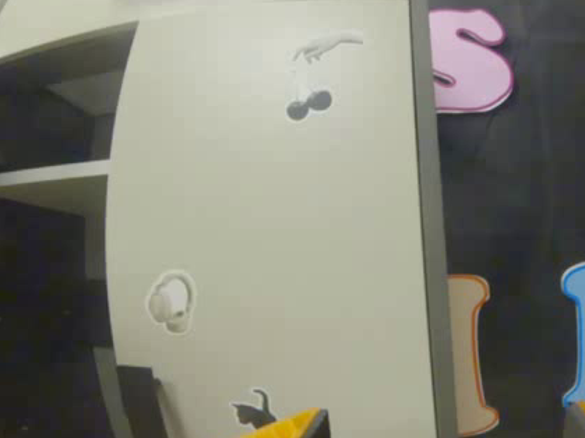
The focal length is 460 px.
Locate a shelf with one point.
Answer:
[36, 183]

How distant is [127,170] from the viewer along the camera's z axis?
36.4 centimetres

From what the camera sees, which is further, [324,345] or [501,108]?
[501,108]

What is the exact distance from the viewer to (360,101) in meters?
0.340

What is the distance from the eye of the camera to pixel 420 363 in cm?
30.9

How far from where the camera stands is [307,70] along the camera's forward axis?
35.0 cm

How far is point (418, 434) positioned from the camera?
0.304 meters

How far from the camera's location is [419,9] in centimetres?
34.8

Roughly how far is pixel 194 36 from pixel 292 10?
9.1cm

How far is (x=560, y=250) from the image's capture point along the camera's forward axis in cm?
60.1

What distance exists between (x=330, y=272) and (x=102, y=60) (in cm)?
38.7

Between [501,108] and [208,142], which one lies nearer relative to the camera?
[208,142]

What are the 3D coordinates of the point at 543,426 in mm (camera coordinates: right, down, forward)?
(397, 409, 592)

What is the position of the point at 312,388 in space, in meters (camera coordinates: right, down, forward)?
(0.008, 0.146, 0.322)

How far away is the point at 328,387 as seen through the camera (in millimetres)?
320

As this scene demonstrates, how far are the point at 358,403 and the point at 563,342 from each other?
18.80 inches

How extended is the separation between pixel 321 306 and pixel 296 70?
213 millimetres

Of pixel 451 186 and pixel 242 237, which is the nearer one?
pixel 242 237
